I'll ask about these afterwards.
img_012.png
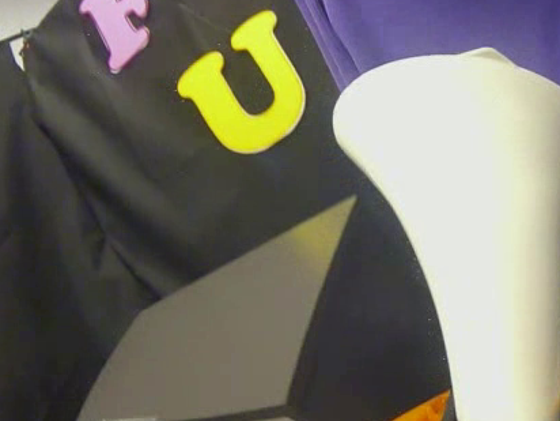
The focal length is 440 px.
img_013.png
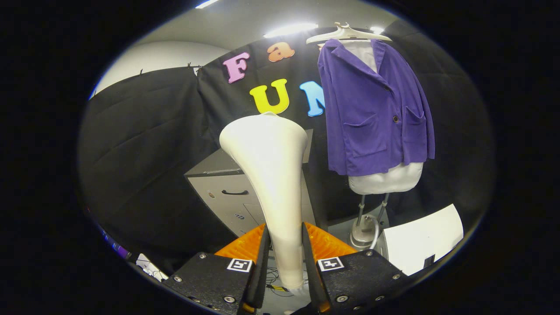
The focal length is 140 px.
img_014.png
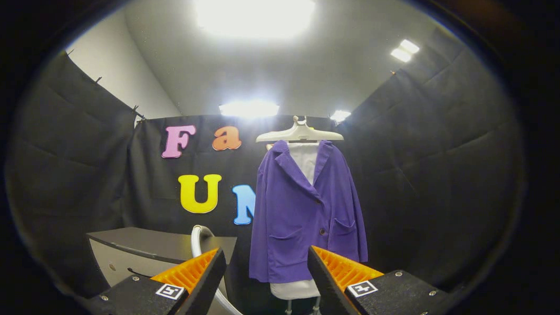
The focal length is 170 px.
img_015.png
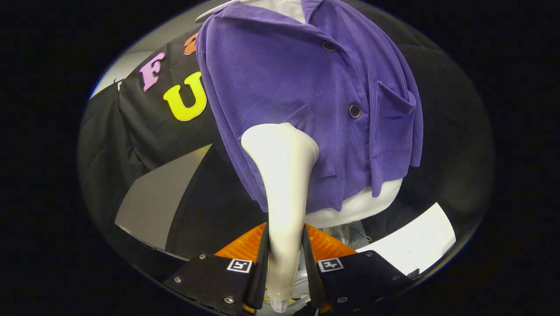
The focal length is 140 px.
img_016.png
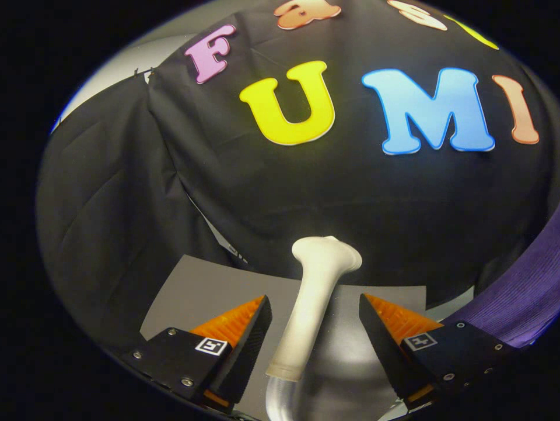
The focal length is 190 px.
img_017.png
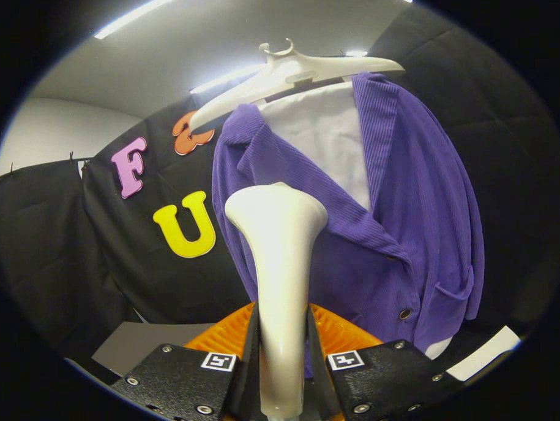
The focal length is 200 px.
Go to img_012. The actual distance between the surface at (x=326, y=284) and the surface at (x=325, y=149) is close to sixty-three centimetres.
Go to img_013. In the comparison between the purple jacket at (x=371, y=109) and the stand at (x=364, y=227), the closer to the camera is the purple jacket.
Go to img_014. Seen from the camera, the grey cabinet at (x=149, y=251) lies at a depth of twenty-eight centimetres.
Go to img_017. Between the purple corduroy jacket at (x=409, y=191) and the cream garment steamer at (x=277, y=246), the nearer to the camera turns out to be the cream garment steamer.
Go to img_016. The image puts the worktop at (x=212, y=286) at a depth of thirty-one centimetres.
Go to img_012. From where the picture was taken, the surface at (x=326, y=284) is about thirty-five centimetres away.
